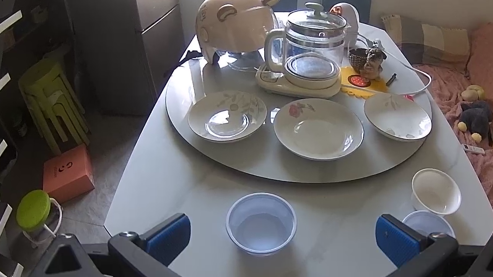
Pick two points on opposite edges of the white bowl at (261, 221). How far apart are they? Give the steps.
Physical size: about 13.0 cm
Opposite edges: (230, 238), (292, 207)
Size in the image = sqrt((292 - 230)^2 + (238 - 207)^2) = 69 px
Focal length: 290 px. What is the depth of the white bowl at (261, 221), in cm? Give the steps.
Depth = focal length * physical size / size in the image = 290 * 13.0 / 69 = 54.6 cm
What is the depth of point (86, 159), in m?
1.490
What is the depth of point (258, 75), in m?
0.804
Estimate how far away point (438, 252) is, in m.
0.082
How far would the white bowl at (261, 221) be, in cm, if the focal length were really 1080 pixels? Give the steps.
Depth = focal length * physical size / size in the image = 1080 * 13.0 / 69 = 203.5 cm
